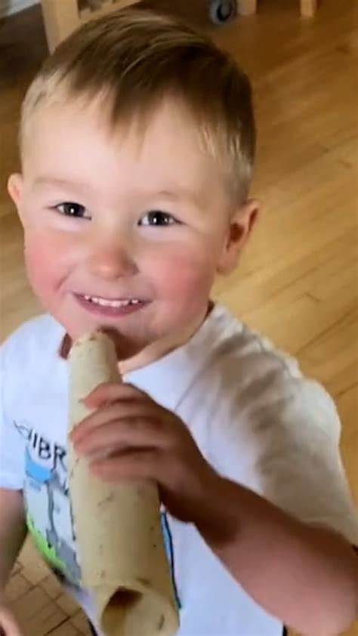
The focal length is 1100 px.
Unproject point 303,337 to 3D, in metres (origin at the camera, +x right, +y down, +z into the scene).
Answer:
(0.17, 0.03, 1.47)

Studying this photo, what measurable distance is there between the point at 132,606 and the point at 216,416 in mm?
236

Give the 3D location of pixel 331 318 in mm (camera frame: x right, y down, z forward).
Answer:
(209, 1, 1505)

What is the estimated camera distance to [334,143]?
1.86 metres

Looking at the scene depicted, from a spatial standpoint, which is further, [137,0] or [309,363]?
[137,0]

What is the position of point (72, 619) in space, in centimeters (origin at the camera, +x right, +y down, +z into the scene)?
(-11, 31, 114)

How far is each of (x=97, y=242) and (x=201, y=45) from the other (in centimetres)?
16

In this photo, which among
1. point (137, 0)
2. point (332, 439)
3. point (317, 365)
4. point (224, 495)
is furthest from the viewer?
point (137, 0)

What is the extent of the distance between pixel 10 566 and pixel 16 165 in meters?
1.01

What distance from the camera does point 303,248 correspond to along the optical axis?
1631 millimetres

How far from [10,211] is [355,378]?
63 centimetres

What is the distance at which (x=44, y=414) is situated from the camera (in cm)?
85

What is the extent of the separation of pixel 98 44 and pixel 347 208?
1031 millimetres

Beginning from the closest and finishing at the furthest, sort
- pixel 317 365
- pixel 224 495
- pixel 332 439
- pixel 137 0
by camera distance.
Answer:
pixel 224 495 → pixel 332 439 → pixel 317 365 → pixel 137 0

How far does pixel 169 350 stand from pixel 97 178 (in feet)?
0.54

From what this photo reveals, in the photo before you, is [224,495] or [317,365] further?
[317,365]

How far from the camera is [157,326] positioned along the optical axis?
0.71m

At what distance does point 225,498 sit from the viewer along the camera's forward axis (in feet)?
1.98

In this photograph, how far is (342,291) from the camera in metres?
1.55

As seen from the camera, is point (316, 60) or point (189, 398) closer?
point (189, 398)

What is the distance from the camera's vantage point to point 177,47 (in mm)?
717

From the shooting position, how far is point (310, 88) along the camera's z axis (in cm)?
202

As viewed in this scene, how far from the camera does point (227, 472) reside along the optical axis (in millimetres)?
729
